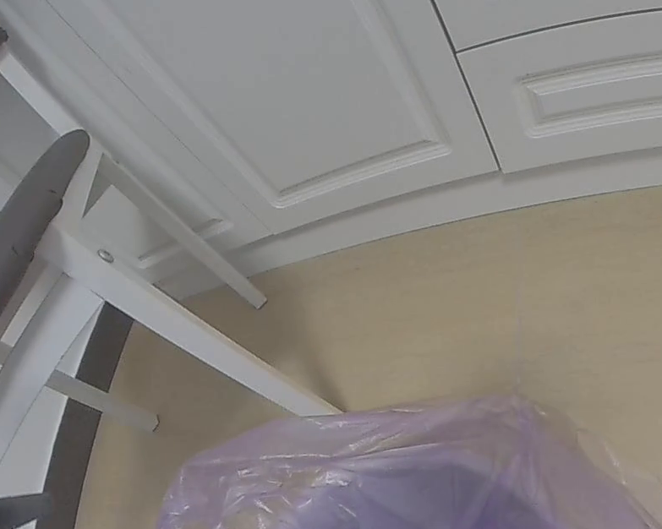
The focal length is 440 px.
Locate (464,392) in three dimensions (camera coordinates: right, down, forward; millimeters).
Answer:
(158, 152, 501)

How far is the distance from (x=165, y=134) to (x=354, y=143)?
0.279 metres

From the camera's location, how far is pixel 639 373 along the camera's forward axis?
382 millimetres

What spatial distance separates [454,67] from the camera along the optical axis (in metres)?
0.496

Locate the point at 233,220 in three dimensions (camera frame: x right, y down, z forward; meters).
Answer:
(-0.166, -0.076, 0.801)

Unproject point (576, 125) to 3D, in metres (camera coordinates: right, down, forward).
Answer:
(0.283, -0.188, 0.495)

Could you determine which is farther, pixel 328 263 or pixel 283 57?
pixel 328 263

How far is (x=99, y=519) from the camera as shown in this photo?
2.739 feet

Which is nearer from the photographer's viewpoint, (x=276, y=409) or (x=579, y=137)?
(x=579, y=137)

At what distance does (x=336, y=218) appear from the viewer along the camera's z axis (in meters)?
0.763

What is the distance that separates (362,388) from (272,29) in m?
0.458

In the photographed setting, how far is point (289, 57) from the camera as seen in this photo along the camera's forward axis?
54.5 cm

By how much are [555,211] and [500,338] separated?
22.4cm

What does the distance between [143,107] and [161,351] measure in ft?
1.819

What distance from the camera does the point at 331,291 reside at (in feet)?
2.530

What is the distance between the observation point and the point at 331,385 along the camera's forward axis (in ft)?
2.094

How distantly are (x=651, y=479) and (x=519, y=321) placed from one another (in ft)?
0.844

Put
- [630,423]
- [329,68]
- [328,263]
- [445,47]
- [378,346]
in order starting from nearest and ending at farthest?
[630,423] < [445,47] < [329,68] < [378,346] < [328,263]

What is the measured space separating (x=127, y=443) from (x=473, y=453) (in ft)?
2.990

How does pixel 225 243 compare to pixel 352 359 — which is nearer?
pixel 352 359

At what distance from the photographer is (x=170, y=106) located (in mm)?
635

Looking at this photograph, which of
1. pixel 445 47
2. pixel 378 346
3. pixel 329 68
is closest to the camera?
pixel 445 47

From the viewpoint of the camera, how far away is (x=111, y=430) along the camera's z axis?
978 mm
